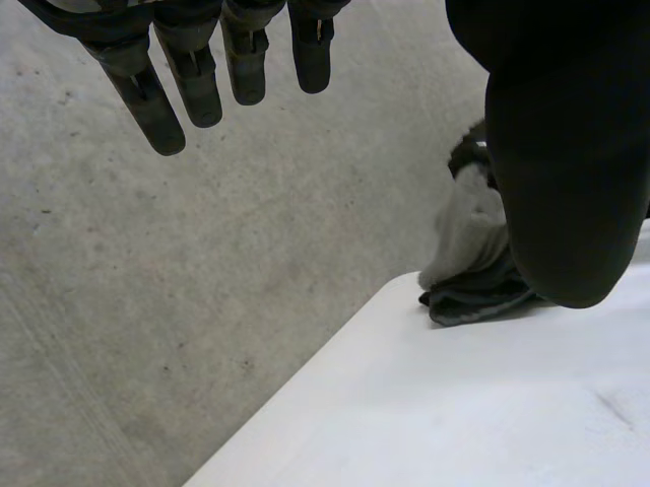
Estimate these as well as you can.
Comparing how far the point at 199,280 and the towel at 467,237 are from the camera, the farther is the point at 199,280.
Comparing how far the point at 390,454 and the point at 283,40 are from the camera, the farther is the point at 283,40.
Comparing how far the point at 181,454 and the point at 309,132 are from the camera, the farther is the point at 309,132.
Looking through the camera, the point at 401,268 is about 102 centimetres away.
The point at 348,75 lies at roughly 105 centimetres from the camera.
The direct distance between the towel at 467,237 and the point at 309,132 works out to 49 centimetres.
